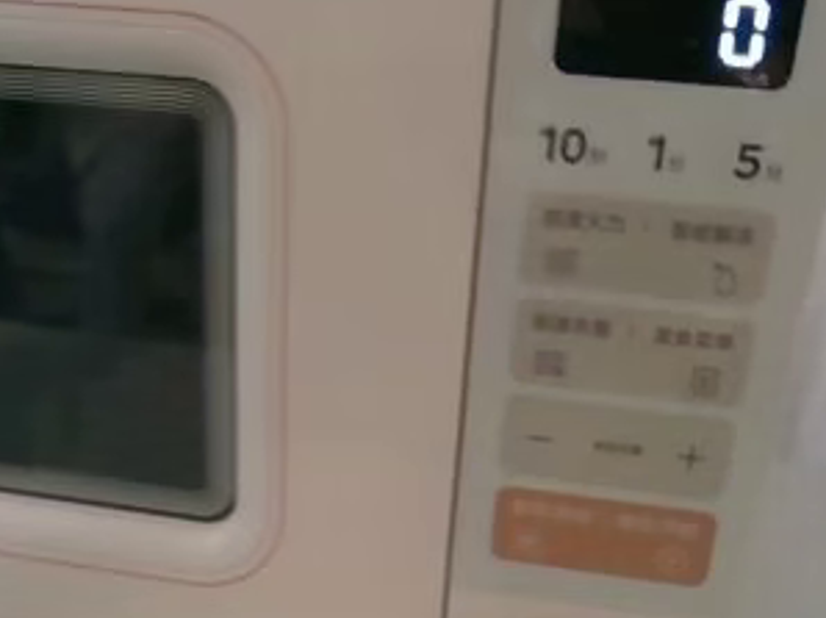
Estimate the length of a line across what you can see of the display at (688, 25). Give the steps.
Physical size ≈ 5.2 cm
Endpoints: (560, 17), (801, 33)
Size in the image = √((801 - 560)² + (33 - 17)²) = 242 px
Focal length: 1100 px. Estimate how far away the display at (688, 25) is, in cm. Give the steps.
Depth = focal length · physical size / size in the image = 1100 · 5.2 / 242 = 23.6 cm
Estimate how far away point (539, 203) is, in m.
0.26
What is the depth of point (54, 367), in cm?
31.2
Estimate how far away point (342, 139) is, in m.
0.26
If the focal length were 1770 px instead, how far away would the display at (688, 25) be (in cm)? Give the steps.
Depth = focal length · physical size / size in the image = 1770 · 5.2 / 242 = 38.0 cm
